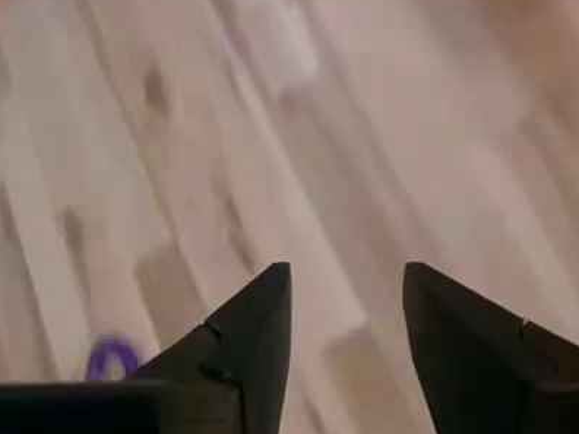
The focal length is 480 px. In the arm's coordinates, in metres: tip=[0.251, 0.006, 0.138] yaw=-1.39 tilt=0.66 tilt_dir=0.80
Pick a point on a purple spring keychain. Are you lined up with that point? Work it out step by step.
Purple spring keychain: at (111, 347)
Going straight down, the gripper lands at: (450, 281)
Error right in the image ≈ -0.221 m
Error up in the image ≈ -0.045 m
Image right, in the arm's axes = (cos(yaw), sin(yaw)) = (cos(-1.39), sin(-1.39)) = (0.180, -0.984)
Image up, in the arm's axes = (-sin(yaw), cos(yaw)) = (0.984, 0.180)
Move = error right × image right + error up × image up = -0.221 × (0.180, -0.984) + (-0.045) × (0.984, 0.180) = (-0.084, 0.209) m
Target = tip + move = (0.251, 0.006) + (-0.084, 0.209) = (0.167, 0.215) m
Distance to move = √((-0.084)² + 0.209²) = 0.225 m
Lined up (within 0.02 m)? 0.225 ≥ 0.02, so no
